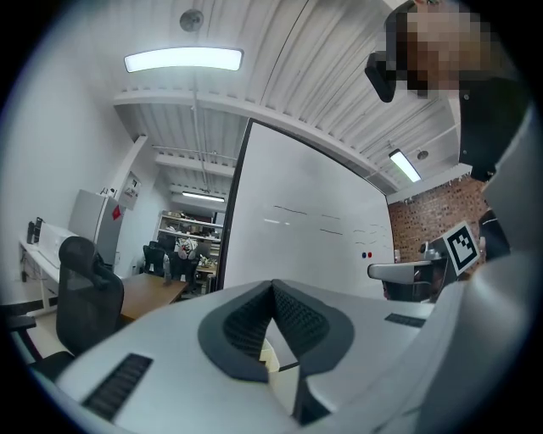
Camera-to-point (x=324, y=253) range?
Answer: ~0.45 m
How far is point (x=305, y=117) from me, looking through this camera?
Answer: ~1.62 m
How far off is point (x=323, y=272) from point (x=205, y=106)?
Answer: ~2.10 m
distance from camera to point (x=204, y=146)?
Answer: ~2.20 m
